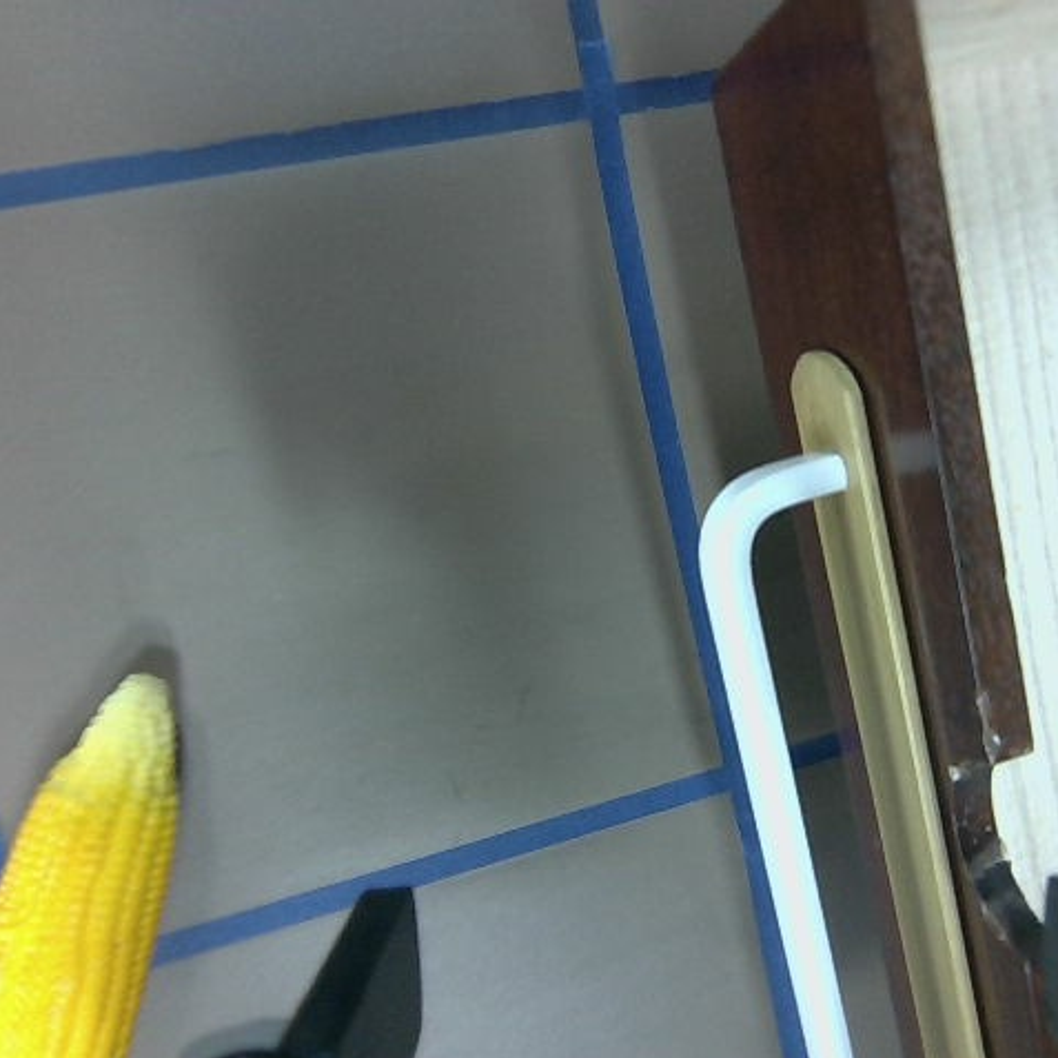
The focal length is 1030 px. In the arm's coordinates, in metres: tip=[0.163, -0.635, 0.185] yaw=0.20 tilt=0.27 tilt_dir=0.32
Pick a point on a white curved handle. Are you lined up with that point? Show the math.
White curved handle: at (792, 482)
Spot straight below the gripper: (526, 659)
Error right in the picture ≈ 0.040 m
Error up in the picture ≈ 0.063 m
Picture right, in the arm's axes = (cos(yaw), sin(yaw)) = (cos(0.20), sin(0.20)) = (0.980, 0.199)
Picture up, in the arm's axes = (-sin(yaw), cos(yaw)) = (-0.199, 0.980)
Move = error right × picture right + error up × picture up = 0.040 × (0.980, 0.199) + 0.063 × (-0.199, 0.980) = (0.027, 0.070) m
Goal = tip + move = (0.163, -0.635) + (0.027, 0.070) = (0.190, -0.565) m
Distance to move = √(0.027² + 0.070²) = 0.075 m
Lined up (within 0.02 m)? 0.075 ≥ 0.02, so no
